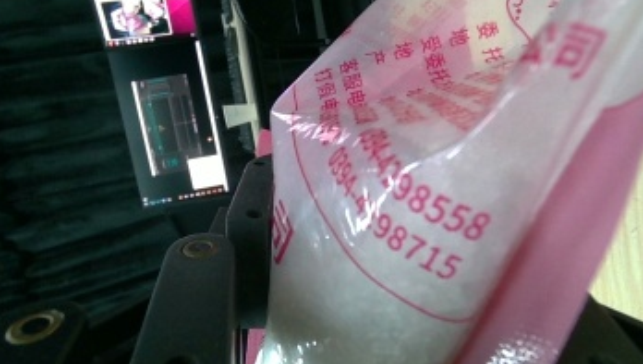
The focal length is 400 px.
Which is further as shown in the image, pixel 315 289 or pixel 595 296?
pixel 595 296

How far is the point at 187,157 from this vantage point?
211.4cm

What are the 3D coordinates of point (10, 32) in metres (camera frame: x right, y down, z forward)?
(-1.802, -0.867, 2.280)

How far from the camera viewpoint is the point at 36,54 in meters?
2.329

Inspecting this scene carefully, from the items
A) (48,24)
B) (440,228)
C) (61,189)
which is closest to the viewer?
(440,228)

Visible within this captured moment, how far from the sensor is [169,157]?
2.104 m

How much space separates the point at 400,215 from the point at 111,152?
9.190 ft

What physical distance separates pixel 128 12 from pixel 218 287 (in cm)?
228.4

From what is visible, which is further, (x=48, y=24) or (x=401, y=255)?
(x=48, y=24)

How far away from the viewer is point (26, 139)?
2.411 meters

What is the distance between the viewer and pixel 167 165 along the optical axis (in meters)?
2.111

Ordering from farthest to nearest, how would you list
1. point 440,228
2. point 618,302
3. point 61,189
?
point 61,189 > point 618,302 > point 440,228

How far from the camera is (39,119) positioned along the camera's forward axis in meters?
2.406

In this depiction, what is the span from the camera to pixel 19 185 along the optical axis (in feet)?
8.039

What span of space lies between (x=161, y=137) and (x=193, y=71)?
382 millimetres

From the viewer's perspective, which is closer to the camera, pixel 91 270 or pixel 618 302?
pixel 618 302

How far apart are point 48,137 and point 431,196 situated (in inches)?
115.49

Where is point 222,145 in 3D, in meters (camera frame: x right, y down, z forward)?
(-0.521, -0.194, 2.110)

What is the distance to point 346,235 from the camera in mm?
67

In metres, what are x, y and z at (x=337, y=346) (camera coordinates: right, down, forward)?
(0.003, 0.028, 0.069)

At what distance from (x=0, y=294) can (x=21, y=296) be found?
11.8 centimetres

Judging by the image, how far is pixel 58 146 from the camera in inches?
96.63

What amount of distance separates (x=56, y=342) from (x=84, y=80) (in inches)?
110.68
